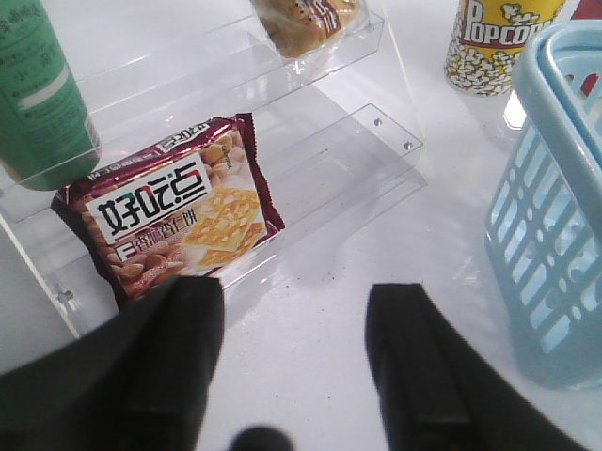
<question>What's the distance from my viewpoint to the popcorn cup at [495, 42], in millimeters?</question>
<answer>496 millimeters</answer>
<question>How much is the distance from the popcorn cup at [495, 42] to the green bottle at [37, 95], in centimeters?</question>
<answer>43.9 centimeters</answer>
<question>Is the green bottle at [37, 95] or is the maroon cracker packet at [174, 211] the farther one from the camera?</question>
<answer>the maroon cracker packet</answer>
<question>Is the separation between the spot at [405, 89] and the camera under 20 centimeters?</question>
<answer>no</answer>
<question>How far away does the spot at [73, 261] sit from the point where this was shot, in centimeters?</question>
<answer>40.3 centimeters</answer>
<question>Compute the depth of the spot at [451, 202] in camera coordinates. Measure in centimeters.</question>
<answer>45.8 centimeters</answer>
